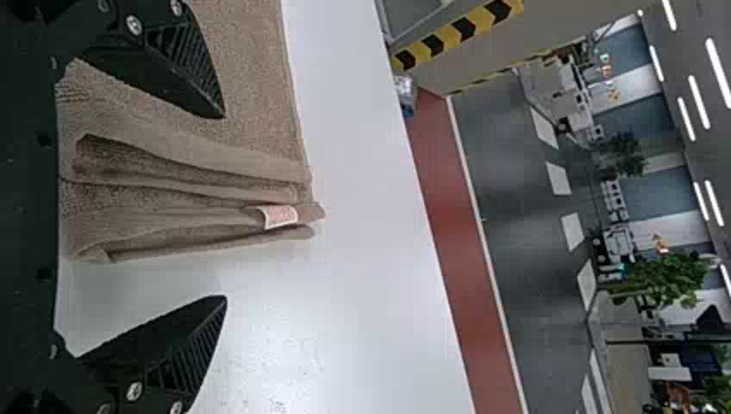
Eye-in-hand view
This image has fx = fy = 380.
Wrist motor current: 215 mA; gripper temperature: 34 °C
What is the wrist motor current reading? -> 215 mA
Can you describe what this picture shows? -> A black two-fingered gripper is at a folded brown cloth on a white table, with a large indoor space with plants and strip lights appearing sideways in the background.
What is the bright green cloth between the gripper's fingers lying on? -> The cloth is brown, not green; it's on a white surface.
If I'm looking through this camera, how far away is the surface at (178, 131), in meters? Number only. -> 0.21
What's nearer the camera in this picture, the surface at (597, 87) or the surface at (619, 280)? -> surface at (619, 280)
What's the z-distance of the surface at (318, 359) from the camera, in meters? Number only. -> 0.27
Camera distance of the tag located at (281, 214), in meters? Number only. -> 0.27
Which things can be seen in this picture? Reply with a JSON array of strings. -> ["folded cloth", "label", "gripper fingers", "white table", "yellow and black striped tape", "red floor strip", "grey floor", "plants", "ceiling lights"]
